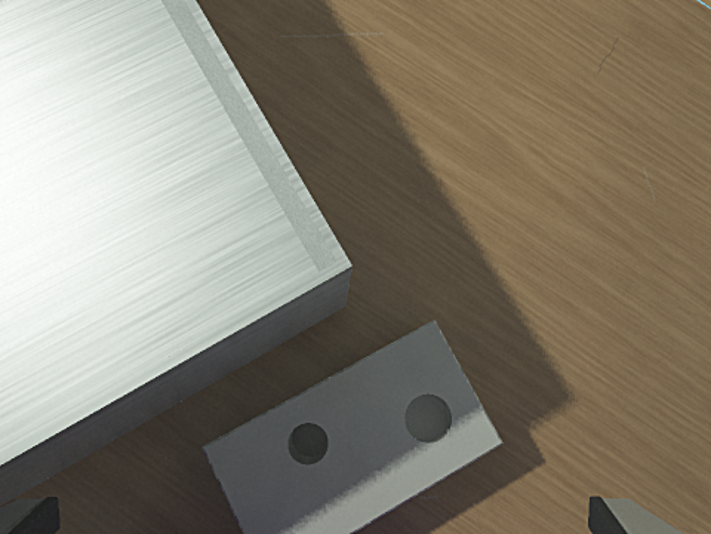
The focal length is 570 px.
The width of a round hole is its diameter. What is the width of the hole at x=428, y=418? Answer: 11 millimeters.
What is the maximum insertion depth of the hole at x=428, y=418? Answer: 5 millimeters.
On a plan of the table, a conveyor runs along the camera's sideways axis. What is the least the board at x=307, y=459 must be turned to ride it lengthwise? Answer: 28 deg.
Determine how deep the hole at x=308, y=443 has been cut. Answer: 13 millimeters.
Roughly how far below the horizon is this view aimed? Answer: 79 deg.
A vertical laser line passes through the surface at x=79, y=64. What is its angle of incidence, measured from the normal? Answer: 0 deg.
